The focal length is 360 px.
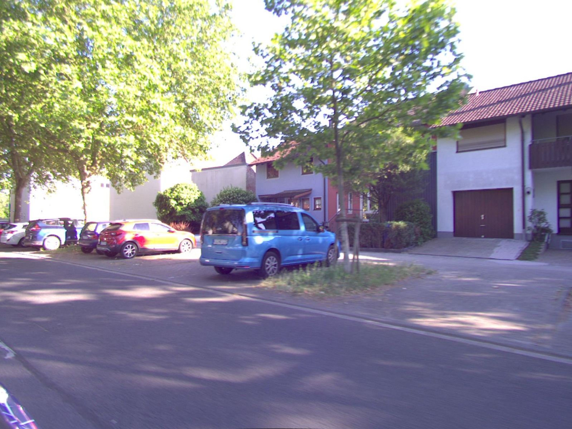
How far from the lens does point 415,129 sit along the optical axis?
8337mm

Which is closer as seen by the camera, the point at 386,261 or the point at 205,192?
the point at 386,261

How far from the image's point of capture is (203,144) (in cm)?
1858

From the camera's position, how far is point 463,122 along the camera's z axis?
290 inches

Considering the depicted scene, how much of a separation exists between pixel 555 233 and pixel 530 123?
4.64 m

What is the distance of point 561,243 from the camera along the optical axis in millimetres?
15033

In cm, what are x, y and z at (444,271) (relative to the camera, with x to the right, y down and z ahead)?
(420, 147, 952)

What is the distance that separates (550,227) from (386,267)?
27.4 ft

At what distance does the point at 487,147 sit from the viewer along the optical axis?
15825 millimetres

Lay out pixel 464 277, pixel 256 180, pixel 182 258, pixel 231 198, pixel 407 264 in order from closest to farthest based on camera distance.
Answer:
pixel 464 277 < pixel 407 264 < pixel 182 258 < pixel 231 198 < pixel 256 180

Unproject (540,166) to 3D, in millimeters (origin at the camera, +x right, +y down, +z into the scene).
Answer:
(10172, -1876, 14408)

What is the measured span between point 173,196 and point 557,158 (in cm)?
2351

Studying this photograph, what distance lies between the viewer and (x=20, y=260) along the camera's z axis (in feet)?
47.0

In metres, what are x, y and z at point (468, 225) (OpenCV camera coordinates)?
(8.38, 0.48, 16.50)

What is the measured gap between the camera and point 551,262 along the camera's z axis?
435 inches

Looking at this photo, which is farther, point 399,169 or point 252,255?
point 399,169

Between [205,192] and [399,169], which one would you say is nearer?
[399,169]

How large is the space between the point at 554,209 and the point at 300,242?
40.6 feet

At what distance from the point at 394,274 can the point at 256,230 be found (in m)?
3.40

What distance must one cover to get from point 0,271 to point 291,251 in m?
9.46

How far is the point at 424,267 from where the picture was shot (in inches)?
375

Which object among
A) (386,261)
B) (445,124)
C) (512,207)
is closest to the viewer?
(445,124)

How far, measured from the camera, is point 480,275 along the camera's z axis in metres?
8.75
